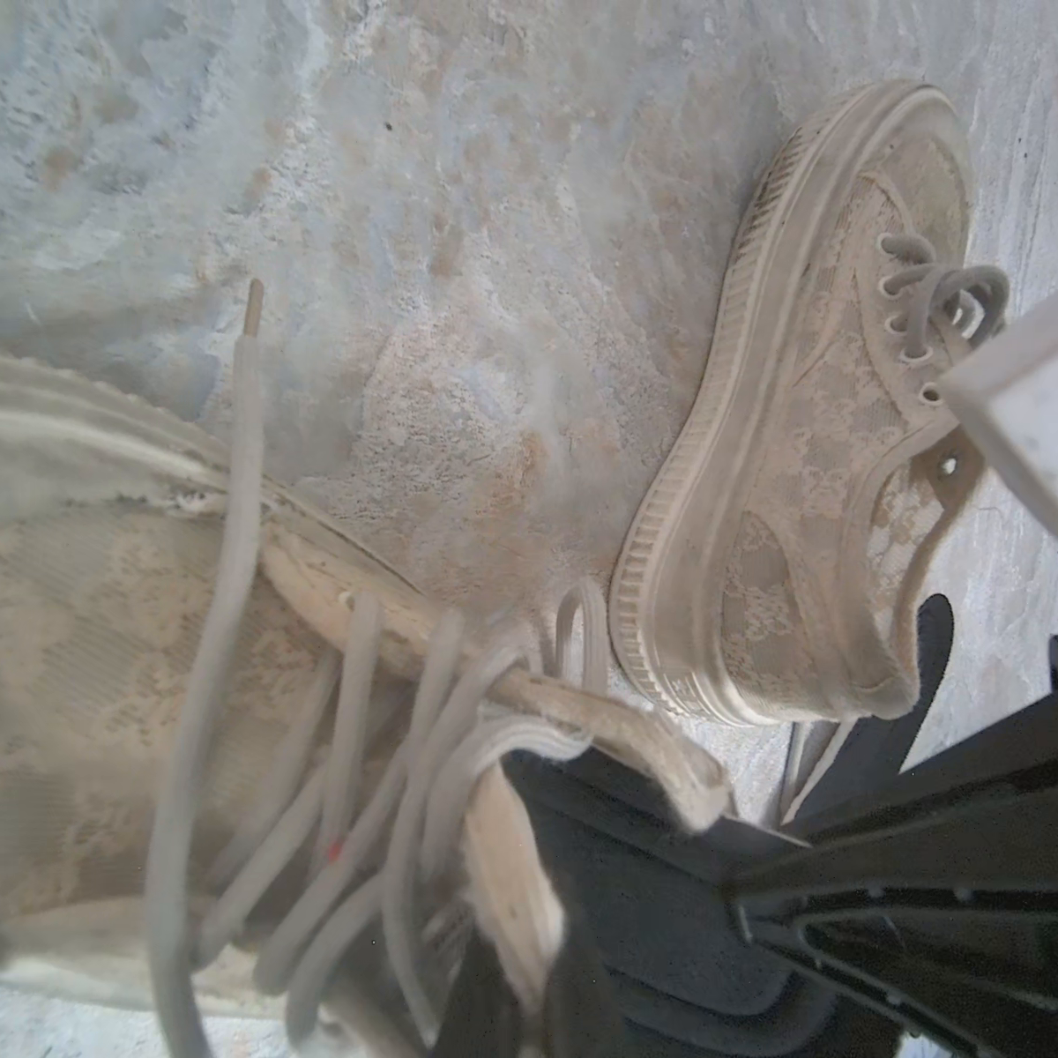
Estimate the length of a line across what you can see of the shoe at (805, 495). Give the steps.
Actual size ≈ 21.6 cm
Edges: (739, 724), (924, 85)
Apparent size = sqrt((924 - 739)^2 + (724 - 85)^2) = 665 px
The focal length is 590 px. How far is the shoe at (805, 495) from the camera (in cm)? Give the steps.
Distance = focal length * actual size / apparent size = 590 * 21.6 / 665 = 19.2 cm
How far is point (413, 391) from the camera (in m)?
0.166
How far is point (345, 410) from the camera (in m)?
0.155
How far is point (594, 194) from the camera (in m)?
0.196
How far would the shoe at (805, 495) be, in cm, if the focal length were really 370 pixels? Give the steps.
Distance = focal length * actual size / apparent size = 370 * 21.6 / 665 = 12.0 cm
